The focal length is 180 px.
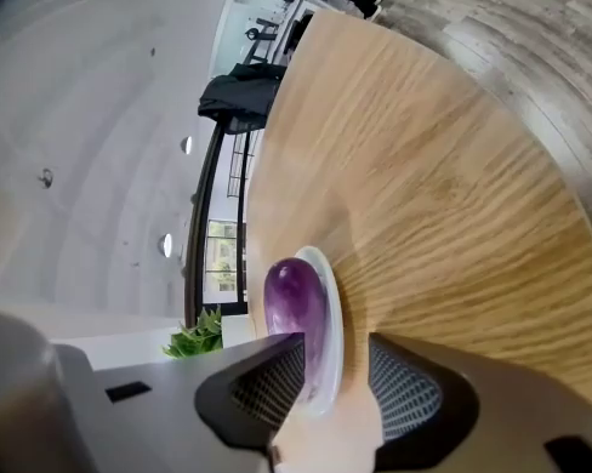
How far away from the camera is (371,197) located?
0.101 m

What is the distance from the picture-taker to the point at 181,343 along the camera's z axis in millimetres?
409

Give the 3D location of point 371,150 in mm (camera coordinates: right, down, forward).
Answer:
(46, -54, 103)

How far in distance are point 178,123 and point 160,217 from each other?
8.443 ft

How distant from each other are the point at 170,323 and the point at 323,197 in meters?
4.882

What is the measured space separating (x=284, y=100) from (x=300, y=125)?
0.697ft

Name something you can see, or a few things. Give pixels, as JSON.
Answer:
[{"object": "eggplant", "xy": [290, 298]}]

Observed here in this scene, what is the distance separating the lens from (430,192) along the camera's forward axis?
0.064m

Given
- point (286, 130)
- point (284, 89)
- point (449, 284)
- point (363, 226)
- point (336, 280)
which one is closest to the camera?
point (449, 284)

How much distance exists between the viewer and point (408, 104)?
0.075 meters

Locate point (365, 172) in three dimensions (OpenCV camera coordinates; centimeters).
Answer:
(4.3, -4.1, 10.7)

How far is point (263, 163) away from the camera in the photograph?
513mm

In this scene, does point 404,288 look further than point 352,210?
No

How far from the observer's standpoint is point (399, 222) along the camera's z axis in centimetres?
8.0

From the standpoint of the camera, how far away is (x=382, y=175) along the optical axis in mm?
93

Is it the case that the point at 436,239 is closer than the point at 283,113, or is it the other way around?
the point at 436,239

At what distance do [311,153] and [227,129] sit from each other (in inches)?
47.50

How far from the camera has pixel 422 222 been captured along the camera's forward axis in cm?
6.7
